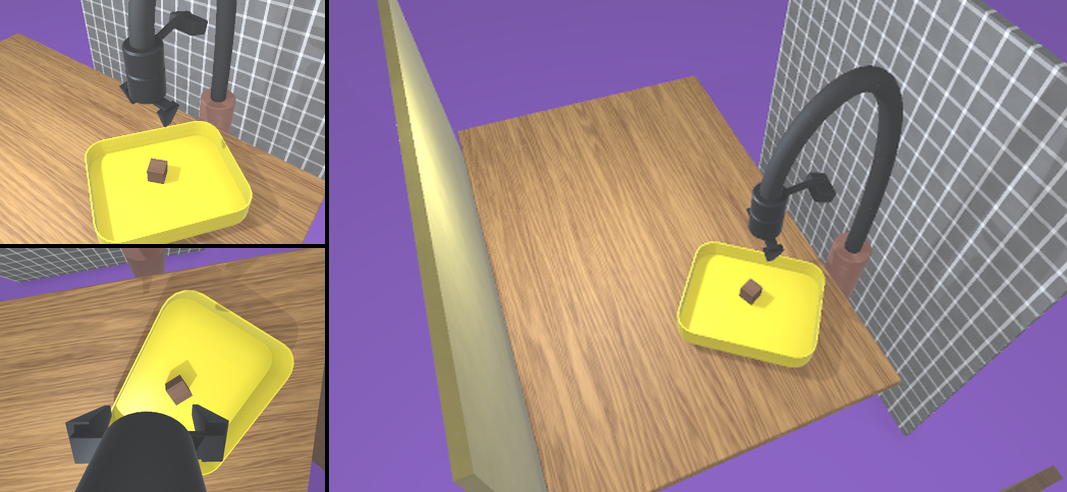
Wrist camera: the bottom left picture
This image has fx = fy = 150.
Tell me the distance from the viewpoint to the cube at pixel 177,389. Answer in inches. The depth is 10.3 inches.
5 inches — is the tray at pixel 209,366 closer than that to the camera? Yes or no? No.
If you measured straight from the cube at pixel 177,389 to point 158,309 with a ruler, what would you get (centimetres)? Around 14.4 centimetres.
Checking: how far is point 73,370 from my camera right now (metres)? I'd say 0.286 metres.
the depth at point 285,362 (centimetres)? The depth is 25.6 centimetres.
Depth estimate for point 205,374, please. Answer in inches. Roughly 11.4 inches.
